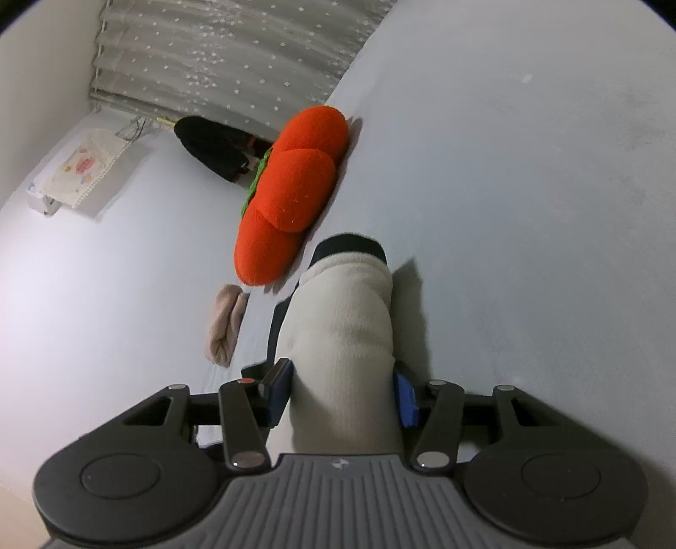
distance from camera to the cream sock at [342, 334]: 0.13 metres
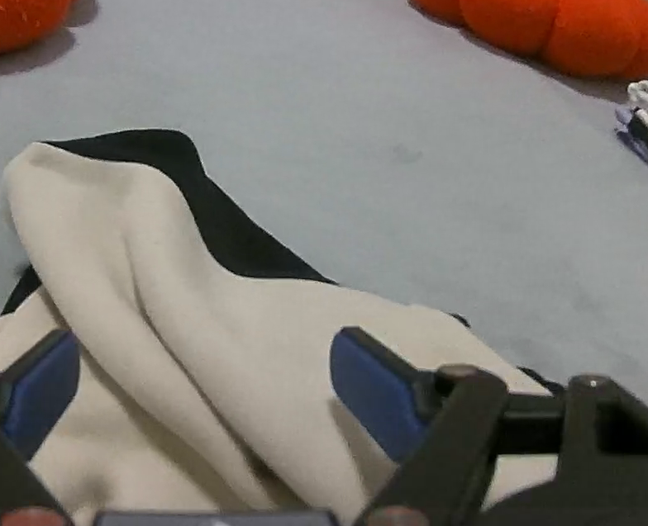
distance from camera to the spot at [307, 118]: 0.47 metres
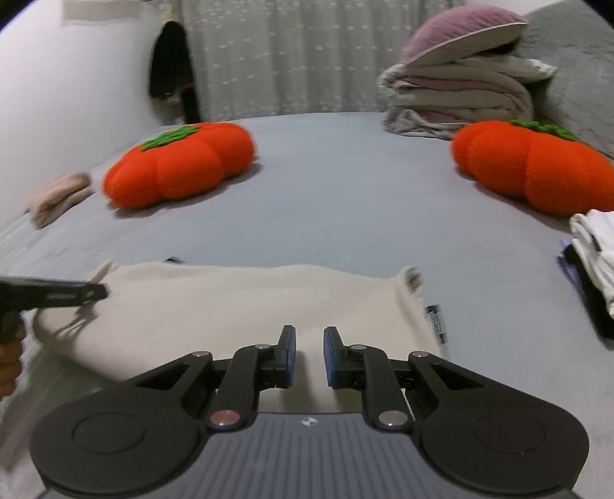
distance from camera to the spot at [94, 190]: 0.69 metres
